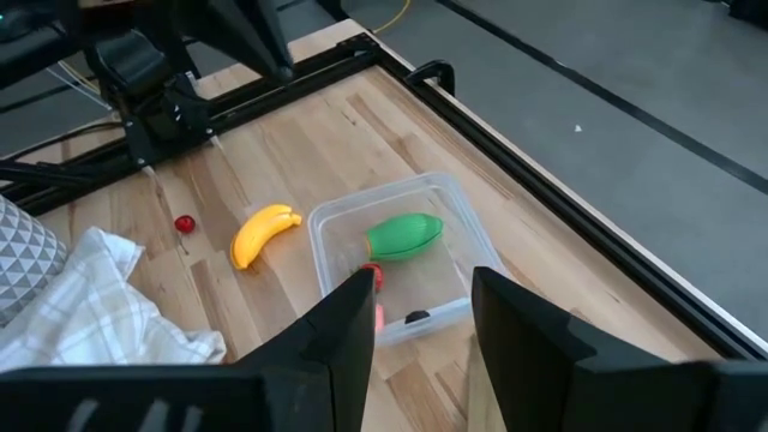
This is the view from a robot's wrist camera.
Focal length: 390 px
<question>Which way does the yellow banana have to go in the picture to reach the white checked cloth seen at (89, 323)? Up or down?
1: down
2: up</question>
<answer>1</answer>
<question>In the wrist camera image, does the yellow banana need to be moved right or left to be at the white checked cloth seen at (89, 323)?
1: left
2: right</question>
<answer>1</answer>
